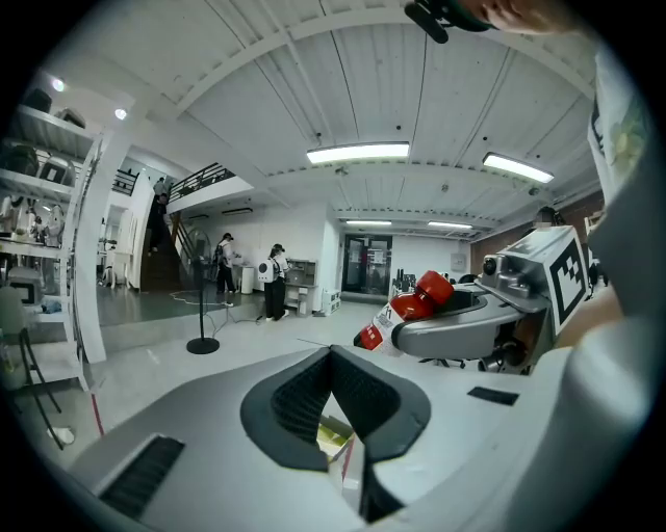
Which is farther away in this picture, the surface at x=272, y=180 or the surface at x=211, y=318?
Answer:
the surface at x=272, y=180
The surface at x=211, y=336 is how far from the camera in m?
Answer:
1.86 meters
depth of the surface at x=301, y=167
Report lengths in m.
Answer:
2.59 meters
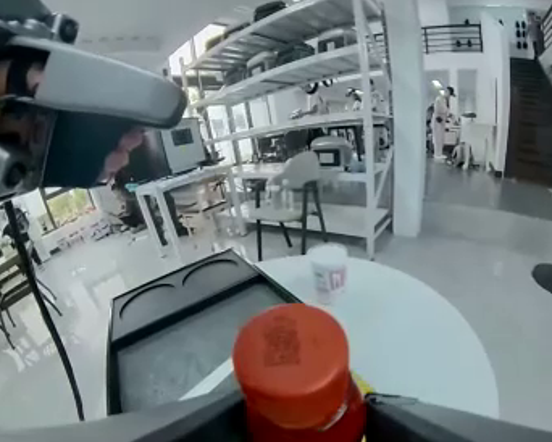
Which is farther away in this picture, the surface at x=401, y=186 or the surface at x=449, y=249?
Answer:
the surface at x=401, y=186
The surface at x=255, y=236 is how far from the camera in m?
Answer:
2.75 meters
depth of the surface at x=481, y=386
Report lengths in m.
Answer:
0.15 meters
